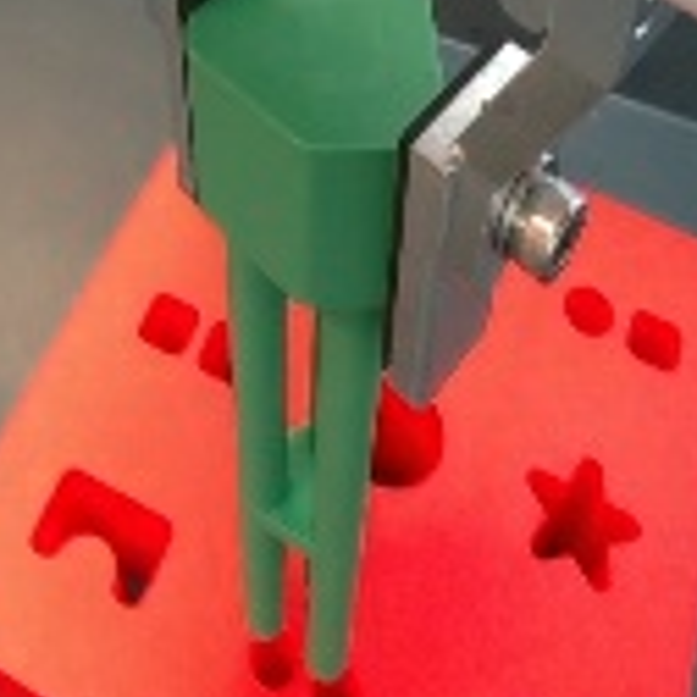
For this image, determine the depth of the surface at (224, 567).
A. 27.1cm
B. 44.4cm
A.
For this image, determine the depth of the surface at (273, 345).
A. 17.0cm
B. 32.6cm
A.
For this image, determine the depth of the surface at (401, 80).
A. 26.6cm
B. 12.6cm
B.
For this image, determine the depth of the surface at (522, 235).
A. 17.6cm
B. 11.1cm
B.
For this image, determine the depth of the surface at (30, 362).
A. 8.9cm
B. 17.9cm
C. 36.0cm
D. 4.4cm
C.
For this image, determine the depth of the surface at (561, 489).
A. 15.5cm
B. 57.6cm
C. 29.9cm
C.
